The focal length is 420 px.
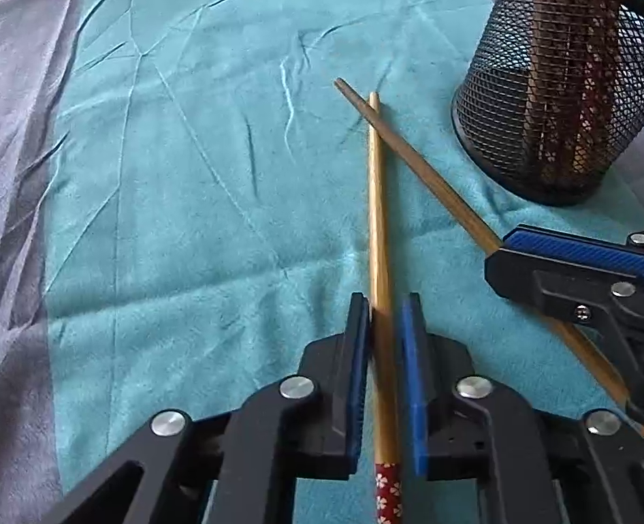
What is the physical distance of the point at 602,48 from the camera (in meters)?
0.087

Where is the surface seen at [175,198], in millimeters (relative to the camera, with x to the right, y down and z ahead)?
(-51, -20, 139)

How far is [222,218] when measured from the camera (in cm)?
13.7

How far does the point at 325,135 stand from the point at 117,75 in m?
0.103

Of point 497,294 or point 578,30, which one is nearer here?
point 578,30

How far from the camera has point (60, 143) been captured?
0.144 meters

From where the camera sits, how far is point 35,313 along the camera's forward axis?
0.116m

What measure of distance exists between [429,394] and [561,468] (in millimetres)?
31

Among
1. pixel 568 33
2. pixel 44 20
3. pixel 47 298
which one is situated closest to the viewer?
pixel 568 33

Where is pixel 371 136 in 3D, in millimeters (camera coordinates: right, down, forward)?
(18, -47, 154)

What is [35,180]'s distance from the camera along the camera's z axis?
13.6 centimetres

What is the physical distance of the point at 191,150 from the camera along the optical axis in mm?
148

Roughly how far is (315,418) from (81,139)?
0.141m

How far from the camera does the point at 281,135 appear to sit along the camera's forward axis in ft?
0.503

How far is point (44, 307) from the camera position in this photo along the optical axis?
0.118 meters

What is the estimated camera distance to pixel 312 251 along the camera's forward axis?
0.134 metres

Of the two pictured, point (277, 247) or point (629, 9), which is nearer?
point (629, 9)

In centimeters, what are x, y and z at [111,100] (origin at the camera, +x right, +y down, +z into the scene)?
(-9.3, -6.4, 15.5)

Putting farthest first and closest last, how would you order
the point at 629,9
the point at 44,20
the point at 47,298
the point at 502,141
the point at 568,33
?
the point at 44,20, the point at 502,141, the point at 47,298, the point at 568,33, the point at 629,9

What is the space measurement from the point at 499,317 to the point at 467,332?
0.013m

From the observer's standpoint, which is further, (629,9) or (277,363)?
(277,363)

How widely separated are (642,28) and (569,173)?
0.066 metres

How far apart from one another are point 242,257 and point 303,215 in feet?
0.082
